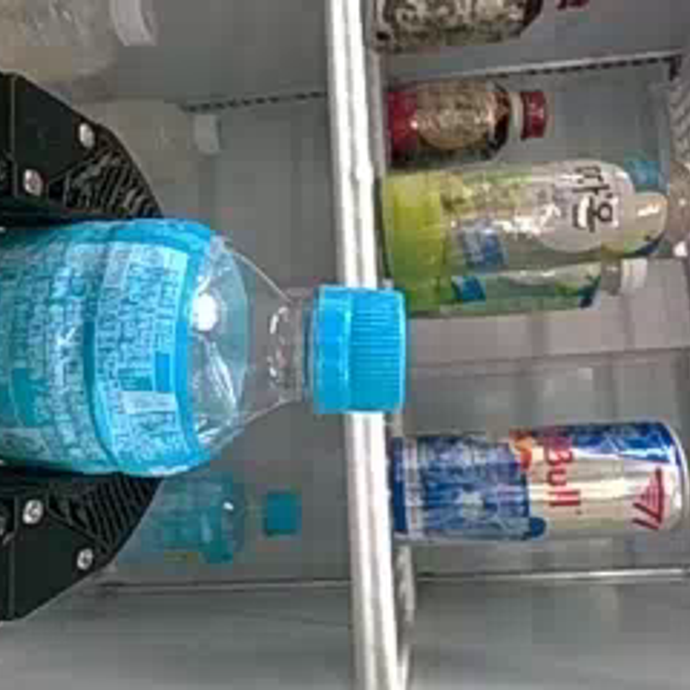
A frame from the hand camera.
To be in the horizontal centre of the wrist-camera image, the can at pixel (x=582, y=481) would need to be nudged to the left.
Distance to the camera of the can at pixel (x=582, y=481), compared with the blue cap at pixel (x=357, y=314): farther.
For it to be horizontally centred in the picture, the blue-capped bottle at pixel (x=81, y=349) would have to travel to the right.
In the frame, the blue cap at pixel (x=357, y=314) relative to the blue-capped bottle at pixel (x=81, y=349) is on the right.
Sliding the blue cap at pixel (x=357, y=314) over to the can at pixel (x=582, y=481) would move it in the image in this vertical direction: down.
Judged by distance to the camera, the can at pixel (x=582, y=481) versus the blue-capped bottle at pixel (x=81, y=349) is farther.
Considering only the image's vertical axis, the way the blue-capped bottle at pixel (x=81, y=349) lies from the can at pixel (x=582, y=481) is up.
